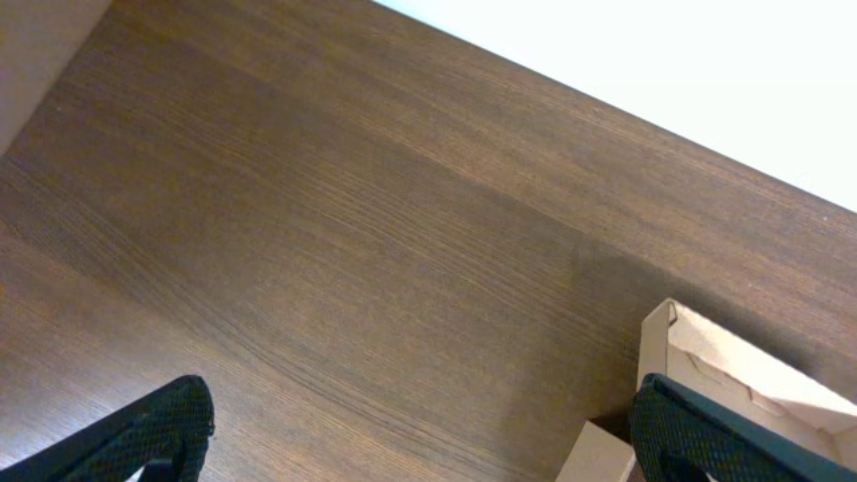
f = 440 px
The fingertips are 0.350 metres off the tabletop.
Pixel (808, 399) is 0.038 metres above the tabletop.
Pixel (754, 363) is 0.044 metres above the tabletop.
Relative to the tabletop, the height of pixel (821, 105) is 0.115 metres.
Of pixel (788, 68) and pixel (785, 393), pixel (788, 68) is higher.
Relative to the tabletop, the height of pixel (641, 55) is 0.086 metres.
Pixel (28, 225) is 0.000 metres above the tabletop.
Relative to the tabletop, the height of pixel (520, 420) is 0.000 metres.
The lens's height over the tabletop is 0.450 metres.
